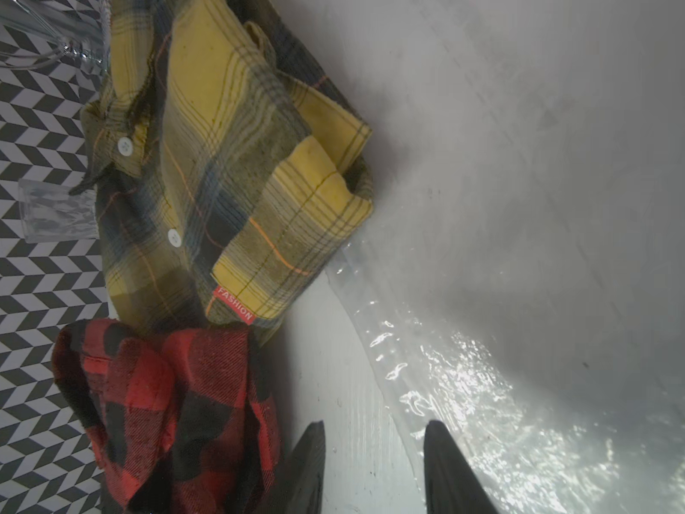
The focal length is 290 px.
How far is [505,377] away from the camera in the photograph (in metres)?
0.11

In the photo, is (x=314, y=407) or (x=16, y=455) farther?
(x=16, y=455)

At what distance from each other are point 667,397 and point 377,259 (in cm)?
10.0

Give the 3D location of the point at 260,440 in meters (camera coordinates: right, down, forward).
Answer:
(-0.049, 0.102, 0.171)

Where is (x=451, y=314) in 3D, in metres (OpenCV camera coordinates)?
(0.044, 0.022, 0.117)

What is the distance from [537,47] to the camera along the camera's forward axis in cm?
9.3

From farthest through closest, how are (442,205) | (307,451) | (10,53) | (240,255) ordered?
(10,53) → (240,255) → (442,205) → (307,451)

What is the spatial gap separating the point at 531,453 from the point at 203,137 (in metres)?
0.19

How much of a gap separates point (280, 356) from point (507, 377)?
133 mm

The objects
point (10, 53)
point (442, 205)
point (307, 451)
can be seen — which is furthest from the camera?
point (10, 53)

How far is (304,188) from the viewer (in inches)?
4.35

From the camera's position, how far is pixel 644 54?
0.261ft

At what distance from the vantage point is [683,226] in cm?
7.8

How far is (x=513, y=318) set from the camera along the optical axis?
0.342 ft

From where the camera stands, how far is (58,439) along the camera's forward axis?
49.4 centimetres

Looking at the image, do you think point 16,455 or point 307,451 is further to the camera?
point 16,455

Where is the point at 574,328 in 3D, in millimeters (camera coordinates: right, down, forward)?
(76, 22, 94)

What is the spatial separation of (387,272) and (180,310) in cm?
17.4

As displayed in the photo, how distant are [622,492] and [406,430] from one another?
7.4cm

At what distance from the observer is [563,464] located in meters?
0.10

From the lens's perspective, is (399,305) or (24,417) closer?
(399,305)

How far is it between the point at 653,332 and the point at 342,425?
0.14m

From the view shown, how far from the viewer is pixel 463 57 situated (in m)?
0.11
